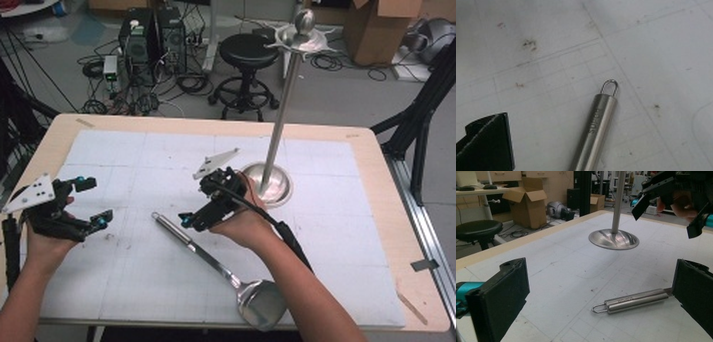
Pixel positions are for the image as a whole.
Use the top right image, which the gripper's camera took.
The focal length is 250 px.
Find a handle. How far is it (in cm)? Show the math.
Location: (589, 148)
Opposite edges: (581, 140), (601, 147)
Size in pixels = sqrt((601 - 581)^2 + (147 - 140)^2) = 21 px
True size: about 1.8 cm
Depth = focal length * true size / size in pixels = 250 * 1.8 / 21 = 21.4 cm
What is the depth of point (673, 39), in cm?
27.5
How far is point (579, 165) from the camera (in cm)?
19.3
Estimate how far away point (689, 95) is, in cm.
23.8
